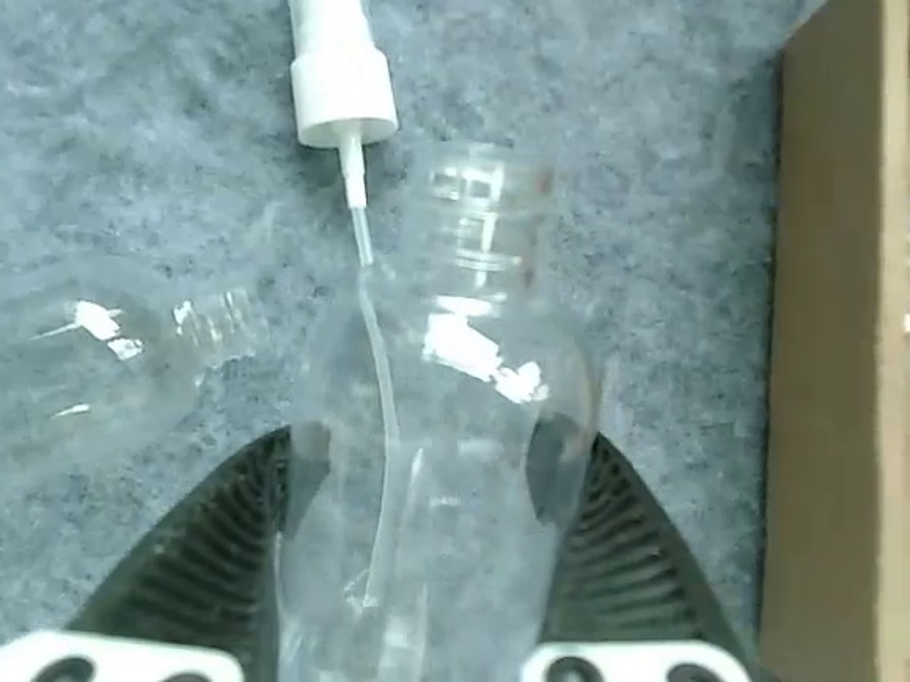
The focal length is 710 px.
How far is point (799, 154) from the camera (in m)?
0.16
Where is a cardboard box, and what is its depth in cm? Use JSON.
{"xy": [838, 508], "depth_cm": 14.0}
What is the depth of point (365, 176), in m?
0.17
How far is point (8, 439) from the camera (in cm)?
16.1
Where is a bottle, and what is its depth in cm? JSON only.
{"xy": [35, 379], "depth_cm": 16.3}
